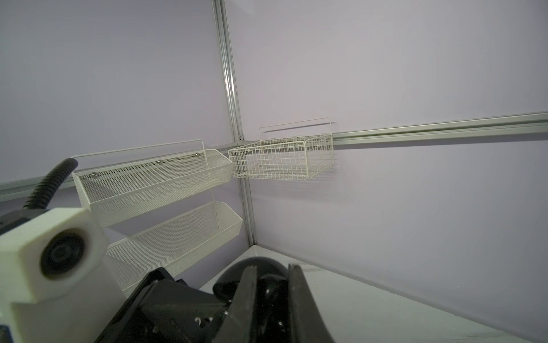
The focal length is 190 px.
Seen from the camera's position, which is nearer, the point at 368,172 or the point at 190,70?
the point at 368,172

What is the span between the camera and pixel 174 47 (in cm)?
58.8

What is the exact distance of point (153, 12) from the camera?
1.787 feet

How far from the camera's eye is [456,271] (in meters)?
0.431

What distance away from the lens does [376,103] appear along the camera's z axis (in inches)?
17.93

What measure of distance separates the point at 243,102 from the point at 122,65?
0.363 metres

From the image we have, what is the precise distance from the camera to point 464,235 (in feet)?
1.346

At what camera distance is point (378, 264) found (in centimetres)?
53.6

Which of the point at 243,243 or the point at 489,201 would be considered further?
the point at 243,243

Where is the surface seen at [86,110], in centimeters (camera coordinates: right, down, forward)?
(-42.1, -12.2, 43.8)

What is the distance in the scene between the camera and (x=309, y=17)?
1.680ft

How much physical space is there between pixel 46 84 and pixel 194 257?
0.469 meters

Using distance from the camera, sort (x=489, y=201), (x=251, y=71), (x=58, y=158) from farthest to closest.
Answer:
(x=251, y=71)
(x=58, y=158)
(x=489, y=201)

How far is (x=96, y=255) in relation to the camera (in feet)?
0.361

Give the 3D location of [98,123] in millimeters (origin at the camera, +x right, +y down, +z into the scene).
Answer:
(-409, -96, 453)

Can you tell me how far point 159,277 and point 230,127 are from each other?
64.8 cm

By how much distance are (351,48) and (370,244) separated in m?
0.485
